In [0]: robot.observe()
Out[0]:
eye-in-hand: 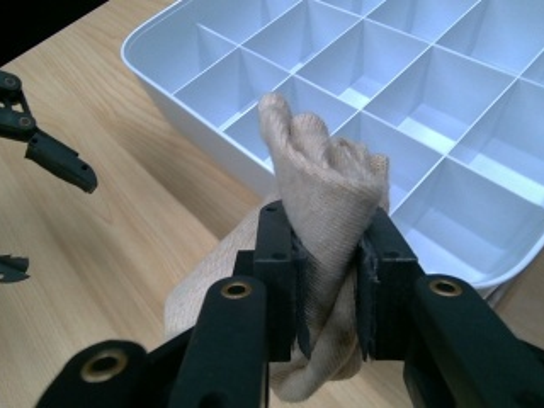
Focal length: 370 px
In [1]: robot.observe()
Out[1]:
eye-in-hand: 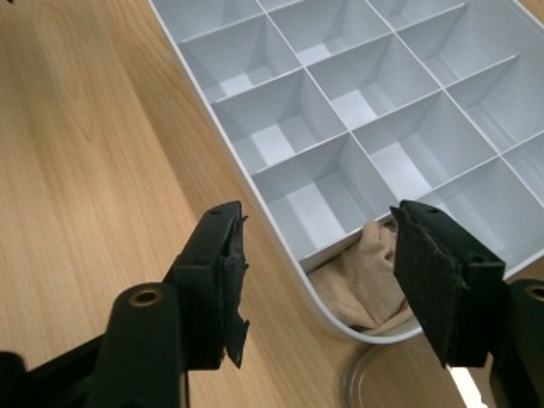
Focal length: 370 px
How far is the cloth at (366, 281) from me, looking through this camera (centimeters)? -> 23.0 cm
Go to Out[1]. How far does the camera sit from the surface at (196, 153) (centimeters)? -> 30.4 cm
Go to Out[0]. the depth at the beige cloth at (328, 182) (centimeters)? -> 7.9 cm
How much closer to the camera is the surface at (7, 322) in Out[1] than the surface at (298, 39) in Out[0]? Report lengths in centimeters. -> 8.1 cm
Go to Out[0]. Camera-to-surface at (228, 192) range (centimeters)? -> 29.4 cm
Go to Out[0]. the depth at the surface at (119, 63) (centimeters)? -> 42.0 cm
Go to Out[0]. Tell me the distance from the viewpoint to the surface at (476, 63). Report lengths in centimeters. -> 23.8 cm
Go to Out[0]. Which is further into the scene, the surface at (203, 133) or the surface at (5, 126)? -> The surface at (203, 133)
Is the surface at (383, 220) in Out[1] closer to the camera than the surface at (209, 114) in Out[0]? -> Yes
